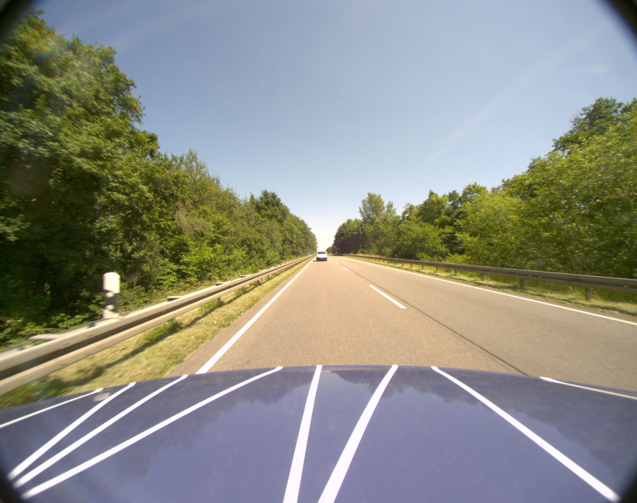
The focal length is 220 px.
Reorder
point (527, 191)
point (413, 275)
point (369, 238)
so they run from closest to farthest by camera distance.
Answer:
point (413, 275) → point (527, 191) → point (369, 238)

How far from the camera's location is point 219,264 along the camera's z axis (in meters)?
15.3

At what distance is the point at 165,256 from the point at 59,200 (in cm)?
760

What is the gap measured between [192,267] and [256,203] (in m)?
24.2

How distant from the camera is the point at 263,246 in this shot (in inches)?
923

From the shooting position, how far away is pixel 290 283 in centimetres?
1181

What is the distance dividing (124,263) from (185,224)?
156 inches

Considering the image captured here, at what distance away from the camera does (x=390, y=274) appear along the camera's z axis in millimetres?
14683

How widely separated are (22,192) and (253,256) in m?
16.6

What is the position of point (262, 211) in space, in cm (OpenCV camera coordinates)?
(-832, -618, 3243)

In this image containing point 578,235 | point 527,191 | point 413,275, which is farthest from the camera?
point 527,191

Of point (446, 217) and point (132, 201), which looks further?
point (446, 217)

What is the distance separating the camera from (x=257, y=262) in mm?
21188

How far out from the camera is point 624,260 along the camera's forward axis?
9.41 meters

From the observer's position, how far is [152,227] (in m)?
8.51

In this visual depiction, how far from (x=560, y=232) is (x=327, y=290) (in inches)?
430

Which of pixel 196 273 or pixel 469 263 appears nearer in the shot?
pixel 196 273

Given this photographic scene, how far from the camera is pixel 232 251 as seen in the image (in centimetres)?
1807

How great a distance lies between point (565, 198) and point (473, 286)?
5.47m

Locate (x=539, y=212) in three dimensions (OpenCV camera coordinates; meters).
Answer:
(10.68, -2.02, 10.86)

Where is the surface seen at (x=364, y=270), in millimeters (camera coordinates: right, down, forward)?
(3652, 1365, 18135)

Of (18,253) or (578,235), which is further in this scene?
(578,235)

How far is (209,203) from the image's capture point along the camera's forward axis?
1678cm
